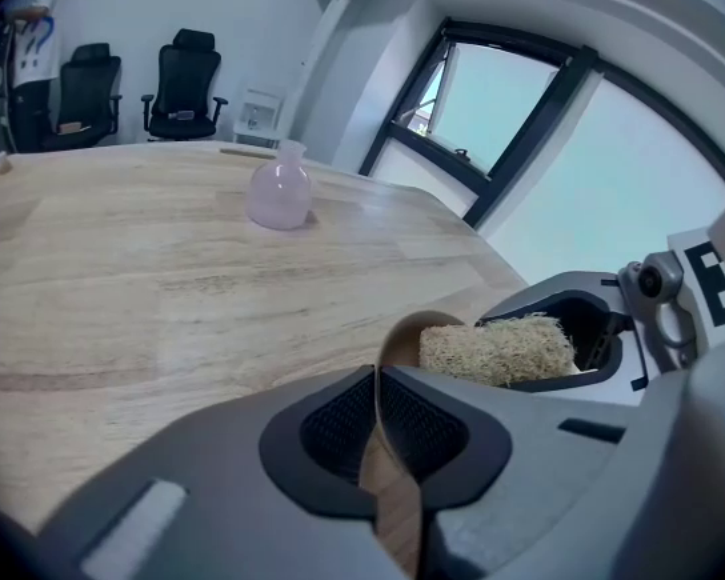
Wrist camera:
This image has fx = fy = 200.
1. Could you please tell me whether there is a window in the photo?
Yes, there is a window on the right side.
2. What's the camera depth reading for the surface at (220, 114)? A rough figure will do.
1.22 meters
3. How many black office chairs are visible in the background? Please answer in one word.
Two
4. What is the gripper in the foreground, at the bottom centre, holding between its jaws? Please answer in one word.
Spoon
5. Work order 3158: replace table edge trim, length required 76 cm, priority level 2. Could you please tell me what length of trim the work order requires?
The work order requires 76 cm of trim.
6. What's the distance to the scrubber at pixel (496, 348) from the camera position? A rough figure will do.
0.10 meters
